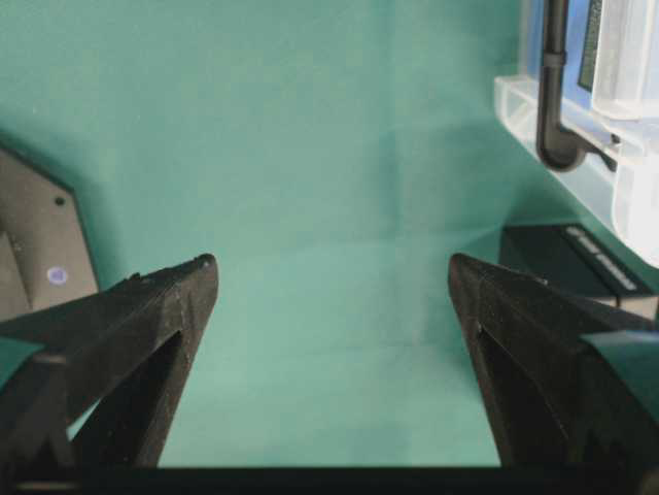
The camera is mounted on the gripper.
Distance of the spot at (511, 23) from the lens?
35.5 cm
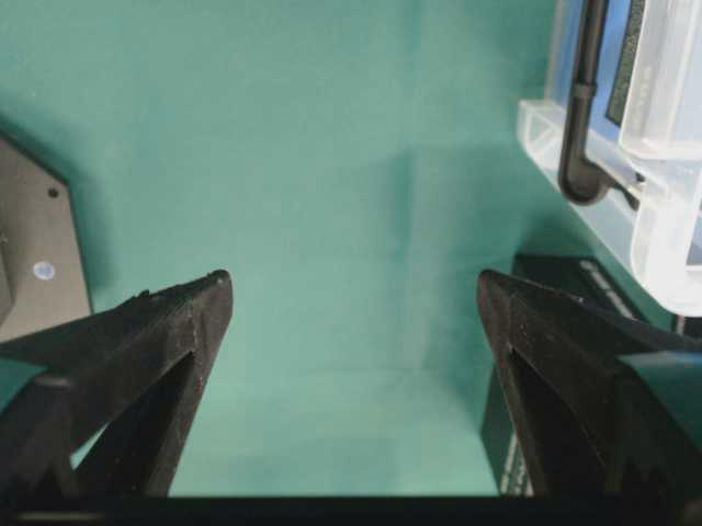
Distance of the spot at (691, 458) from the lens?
8.8 cm
